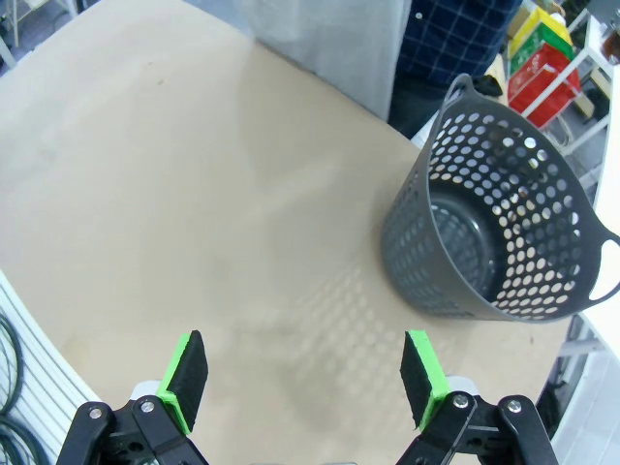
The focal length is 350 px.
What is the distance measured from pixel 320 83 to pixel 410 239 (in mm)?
344

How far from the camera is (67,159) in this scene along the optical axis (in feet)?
1.480

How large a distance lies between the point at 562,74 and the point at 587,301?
1.761 metres

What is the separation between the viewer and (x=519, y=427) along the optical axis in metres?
0.074

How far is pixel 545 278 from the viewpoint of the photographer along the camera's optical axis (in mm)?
385

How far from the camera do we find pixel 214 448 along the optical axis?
37.7cm

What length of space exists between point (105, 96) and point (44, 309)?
35.9 cm

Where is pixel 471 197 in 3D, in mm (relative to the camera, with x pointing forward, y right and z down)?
(487, 240, -72)

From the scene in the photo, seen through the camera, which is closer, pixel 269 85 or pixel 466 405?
pixel 466 405

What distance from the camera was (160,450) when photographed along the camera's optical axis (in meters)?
0.074

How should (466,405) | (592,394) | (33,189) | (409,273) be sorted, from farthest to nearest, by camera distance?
(592,394), (33,189), (409,273), (466,405)

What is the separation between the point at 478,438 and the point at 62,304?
1.630 ft

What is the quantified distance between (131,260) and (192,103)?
0.262m

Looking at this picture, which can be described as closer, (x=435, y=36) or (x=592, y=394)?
(x=435, y=36)

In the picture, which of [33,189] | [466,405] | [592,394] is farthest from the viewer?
[592,394]

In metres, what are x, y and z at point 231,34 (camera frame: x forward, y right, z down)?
(0.560, -0.146, -0.389)

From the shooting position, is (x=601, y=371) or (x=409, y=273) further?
(x=601, y=371)

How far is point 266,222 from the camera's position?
1.533ft

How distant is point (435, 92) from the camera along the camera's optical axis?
0.567 metres

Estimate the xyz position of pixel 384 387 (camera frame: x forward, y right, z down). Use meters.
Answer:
(0.427, 0.096, 0.186)

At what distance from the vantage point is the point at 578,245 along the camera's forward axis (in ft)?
1.127

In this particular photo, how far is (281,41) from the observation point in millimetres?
522

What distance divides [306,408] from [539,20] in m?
2.558
